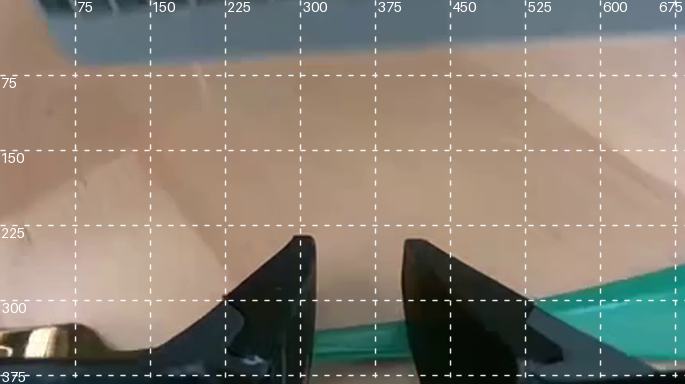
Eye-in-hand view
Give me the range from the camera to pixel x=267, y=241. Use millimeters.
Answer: 129 mm
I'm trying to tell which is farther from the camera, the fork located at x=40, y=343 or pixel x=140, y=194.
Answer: pixel x=140, y=194
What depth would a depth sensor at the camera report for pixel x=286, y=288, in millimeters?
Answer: 80 mm
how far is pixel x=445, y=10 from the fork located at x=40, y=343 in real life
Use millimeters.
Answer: 141 mm
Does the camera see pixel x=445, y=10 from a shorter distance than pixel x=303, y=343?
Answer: no
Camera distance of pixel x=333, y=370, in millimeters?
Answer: 111 mm
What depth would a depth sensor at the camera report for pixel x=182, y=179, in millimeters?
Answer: 141 mm
